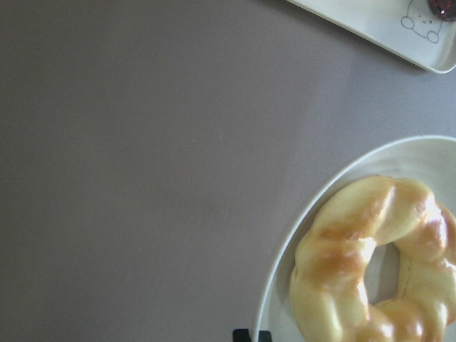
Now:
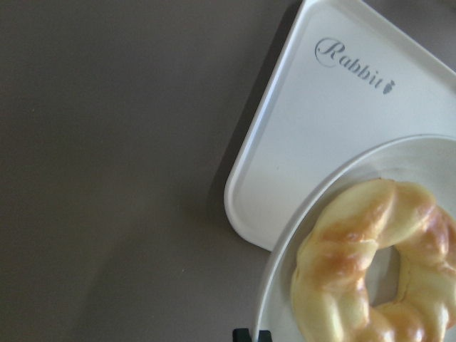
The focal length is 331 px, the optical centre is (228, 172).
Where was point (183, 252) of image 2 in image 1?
[187, 34]
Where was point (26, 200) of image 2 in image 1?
out of view
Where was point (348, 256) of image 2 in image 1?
moved
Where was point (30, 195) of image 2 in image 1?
out of view
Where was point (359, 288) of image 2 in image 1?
moved
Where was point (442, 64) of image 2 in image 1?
out of view
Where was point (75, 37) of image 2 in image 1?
out of view
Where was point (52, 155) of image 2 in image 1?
out of view
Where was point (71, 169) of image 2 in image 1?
out of view
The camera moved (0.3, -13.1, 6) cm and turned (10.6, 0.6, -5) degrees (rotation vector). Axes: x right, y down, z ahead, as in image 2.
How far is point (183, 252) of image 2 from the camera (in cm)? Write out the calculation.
In image 1: (187, 34)
Lens distortion: small
Corrected for the turn = (187, 34) rotated by (-10.6, -0.6, 5) degrees = (195, 98)
Shift in y = 98 - 252 = -154 px
Pixels from centre = 98 - 172 = -74 px
Depth = (focal length * move down - pixels from centre * move ahead) / shift = (331 * (-13.1) - (-74) * 6) / (-154) = (-4336.1 - (-444)) / (-154) = -3892.1 / (-154) = 25.3 cm
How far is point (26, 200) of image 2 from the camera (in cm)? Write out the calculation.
In image 1: out of view, so can't triangulate
Depth by eye ≈ 21.9 cm
